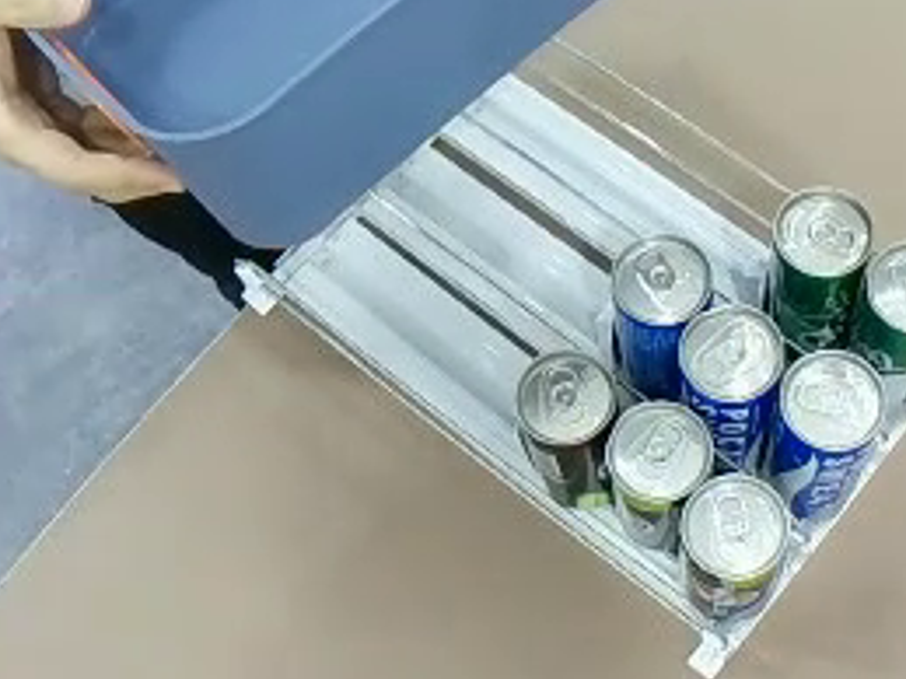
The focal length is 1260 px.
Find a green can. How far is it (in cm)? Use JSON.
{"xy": [820, 236], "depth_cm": 63.0}
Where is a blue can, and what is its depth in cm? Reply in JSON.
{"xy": [736, 355], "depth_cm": 60.7}
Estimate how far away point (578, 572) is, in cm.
71.4
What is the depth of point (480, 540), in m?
0.723
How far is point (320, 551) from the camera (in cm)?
72.3
